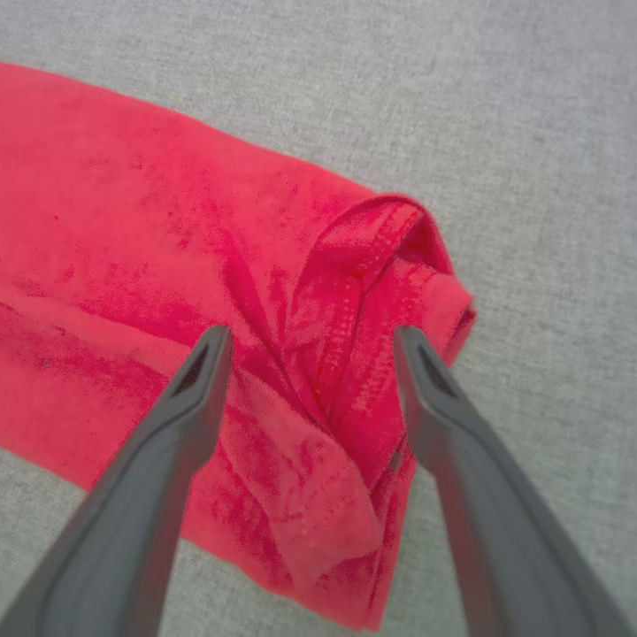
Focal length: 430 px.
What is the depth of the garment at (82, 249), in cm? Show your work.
Physical size ≈ 13.4 cm
Endpoints: (10, 450), (137, 100)
Apparent size = √((137 − 10)² + (450 − 100)²) = 372 px
Depth = focal length × physical size ÷ apparent size = 430 × 13.4 ÷ 372 = 15.5 cm
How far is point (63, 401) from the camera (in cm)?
14.7
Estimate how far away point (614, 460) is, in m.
0.123
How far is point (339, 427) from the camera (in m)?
0.116
